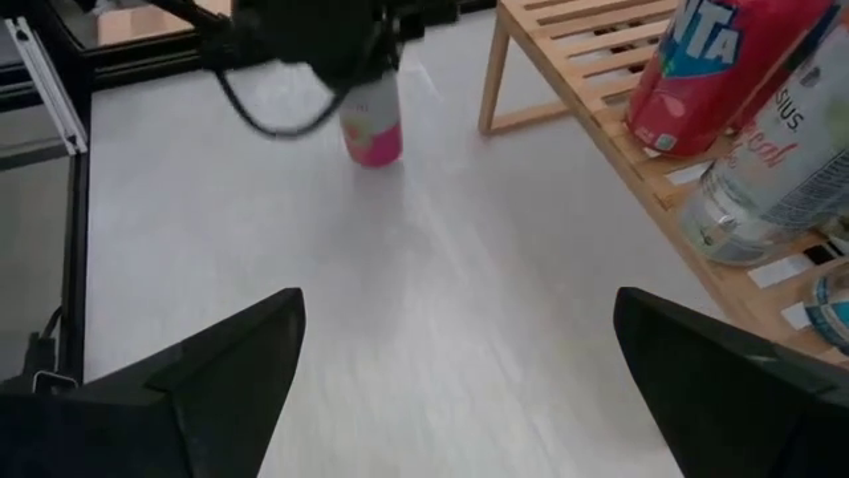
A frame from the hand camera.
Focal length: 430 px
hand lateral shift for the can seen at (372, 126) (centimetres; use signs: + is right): -6.6
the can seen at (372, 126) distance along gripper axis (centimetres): 36.4
